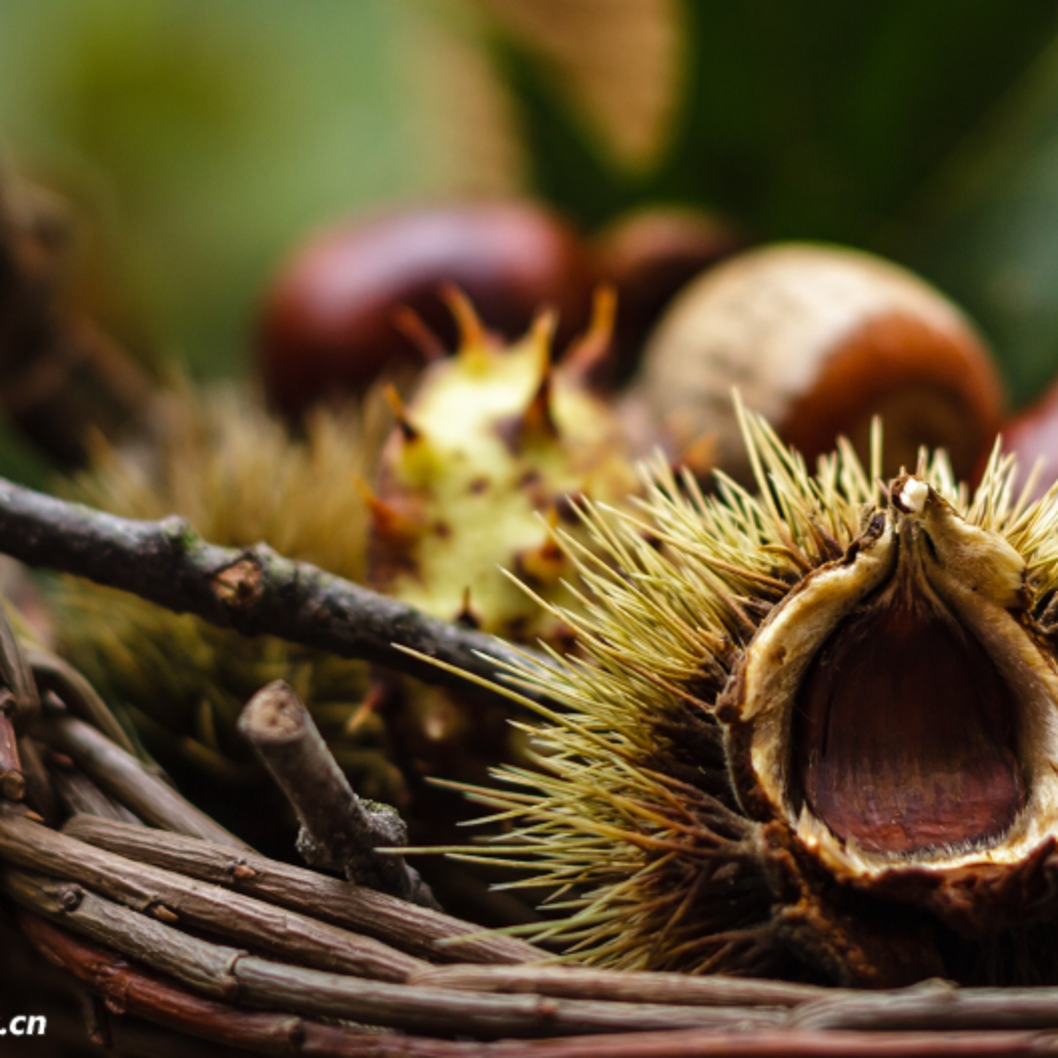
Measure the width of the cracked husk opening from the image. Approx. 26 mm
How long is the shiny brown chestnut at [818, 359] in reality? Approx. 36 mm
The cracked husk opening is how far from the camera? Approx. 137 mm
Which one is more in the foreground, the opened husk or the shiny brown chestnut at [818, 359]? The opened husk
